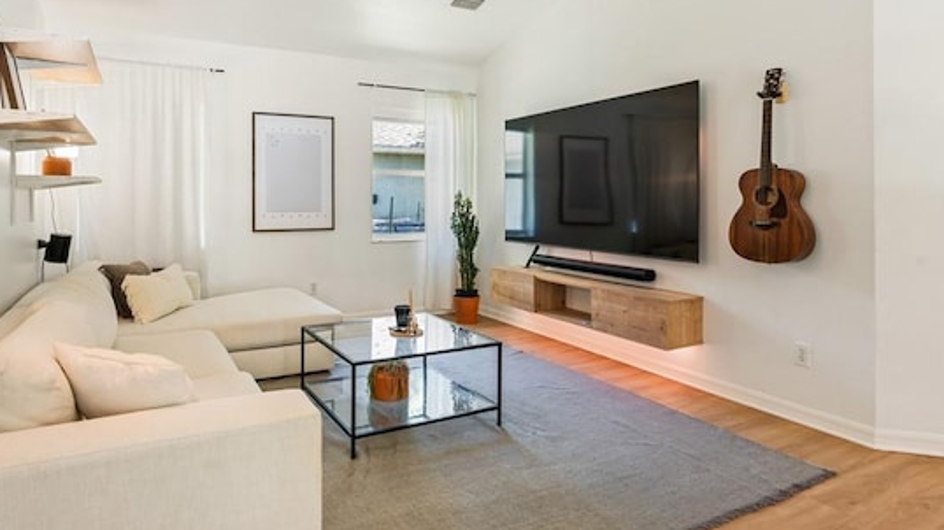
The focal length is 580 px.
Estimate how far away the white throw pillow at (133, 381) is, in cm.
161.9
